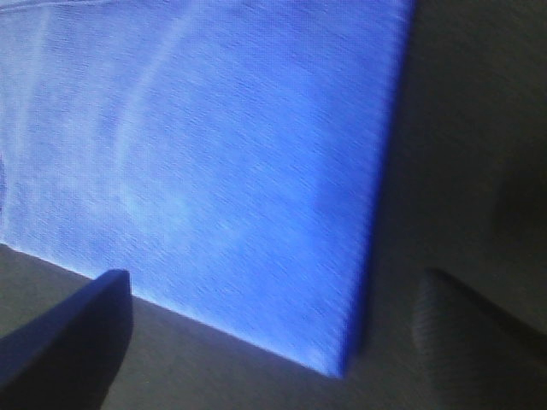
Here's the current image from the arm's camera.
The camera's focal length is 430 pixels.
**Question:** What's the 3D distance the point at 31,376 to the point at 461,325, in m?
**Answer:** ~0.086 meters.

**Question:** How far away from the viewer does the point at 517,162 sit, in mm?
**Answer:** ~129 millimeters.

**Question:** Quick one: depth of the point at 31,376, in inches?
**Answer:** ~2.8 inches.

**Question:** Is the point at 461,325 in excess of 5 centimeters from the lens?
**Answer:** Yes.

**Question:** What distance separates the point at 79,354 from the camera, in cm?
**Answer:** ~9.0 centimeters.

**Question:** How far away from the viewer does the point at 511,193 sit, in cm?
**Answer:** ~13.1 centimeters.

